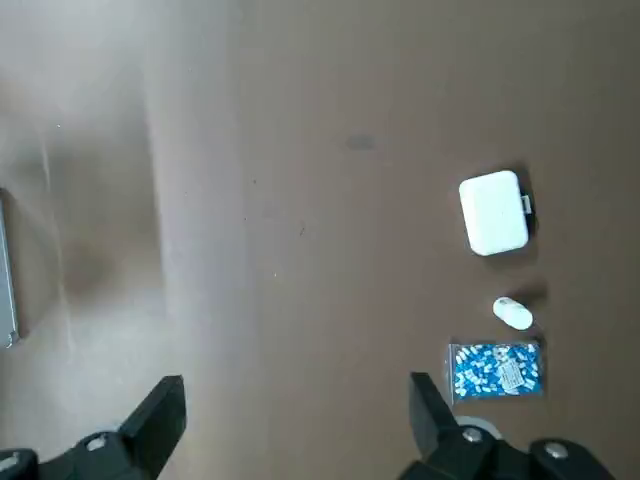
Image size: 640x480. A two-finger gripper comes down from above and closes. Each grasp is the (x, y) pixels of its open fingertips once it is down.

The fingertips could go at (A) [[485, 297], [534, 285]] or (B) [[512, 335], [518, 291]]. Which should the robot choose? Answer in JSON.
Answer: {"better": "B", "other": "misses"}

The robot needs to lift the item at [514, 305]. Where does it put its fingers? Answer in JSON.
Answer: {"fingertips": [[501, 327], [522, 297]]}

